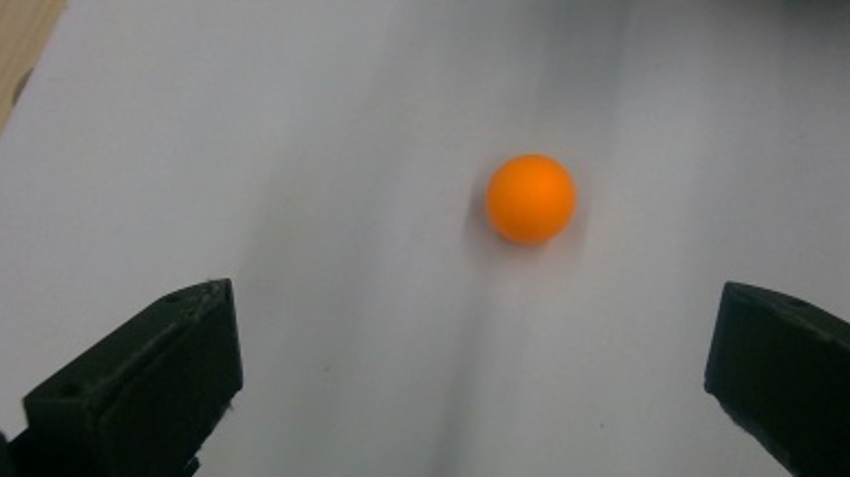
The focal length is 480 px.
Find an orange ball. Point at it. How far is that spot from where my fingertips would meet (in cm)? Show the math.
Where the fingertips would meet: pixel (471, 297), depth: about 11.4 cm
Orange ball: pixel (533, 191), depth: about 20.5 cm
Forward = object depth - fingertip depth = 20.5 - 11.4 = 9.1 cm
Right of the fingertips: about 3.4 cm
Down from the fingertips: about -3.9 cm
Straight-line distance = sqrt(forward^2 + right^2 + down^2) = sqrt(9.1^2 + 3.4^2 + (-3.9)^2) = 10.5 cm
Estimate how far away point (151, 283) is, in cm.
25.6
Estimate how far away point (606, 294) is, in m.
0.225
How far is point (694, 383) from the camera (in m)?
0.209
